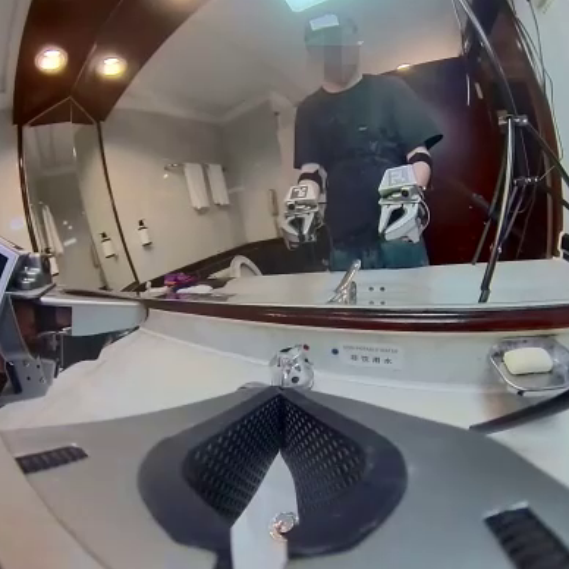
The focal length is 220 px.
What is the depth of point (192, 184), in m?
1.579
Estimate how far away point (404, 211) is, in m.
0.474
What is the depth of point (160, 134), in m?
1.394
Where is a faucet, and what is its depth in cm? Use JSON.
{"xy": [291, 367], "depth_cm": 25.7}
